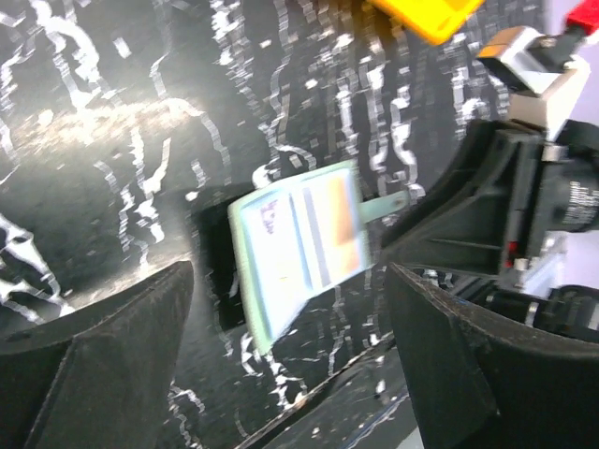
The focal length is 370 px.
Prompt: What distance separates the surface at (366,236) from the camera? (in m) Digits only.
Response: 0.349

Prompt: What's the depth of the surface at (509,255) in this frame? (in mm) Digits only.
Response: 253

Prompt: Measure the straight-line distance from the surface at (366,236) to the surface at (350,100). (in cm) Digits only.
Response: 12.5

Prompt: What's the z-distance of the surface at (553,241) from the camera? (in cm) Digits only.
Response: 65.0

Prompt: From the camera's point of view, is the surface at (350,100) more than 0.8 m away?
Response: no

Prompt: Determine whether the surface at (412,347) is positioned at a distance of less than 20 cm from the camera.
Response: yes

